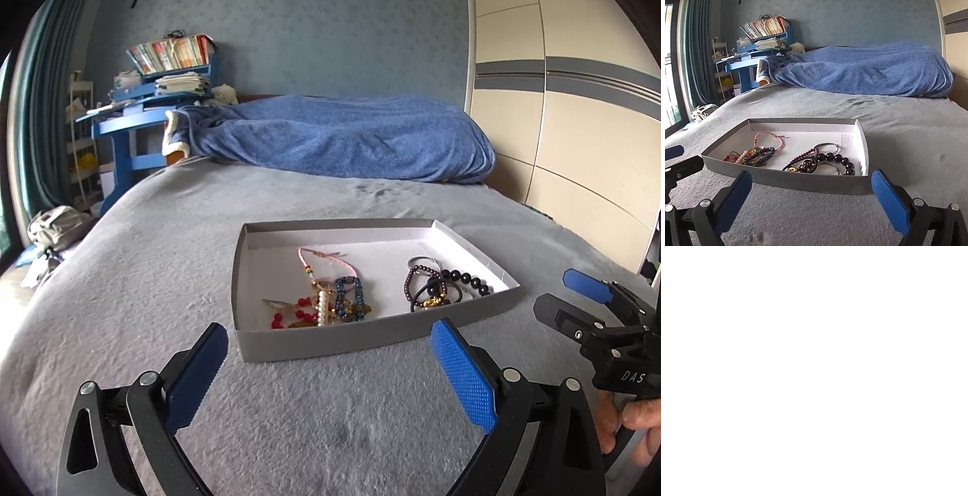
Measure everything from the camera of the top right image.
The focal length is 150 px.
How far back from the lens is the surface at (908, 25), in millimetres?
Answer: Approx. 1232 mm.
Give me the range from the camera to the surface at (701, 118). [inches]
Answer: Approx. 49.4 in.
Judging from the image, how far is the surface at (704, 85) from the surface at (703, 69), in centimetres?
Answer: Approx. 24.1 cm.
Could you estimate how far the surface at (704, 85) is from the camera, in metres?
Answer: Approx. 1.551 m.
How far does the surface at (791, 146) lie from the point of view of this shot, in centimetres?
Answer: Approx. 31.0 cm.
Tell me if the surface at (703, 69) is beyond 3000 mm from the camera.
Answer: No.
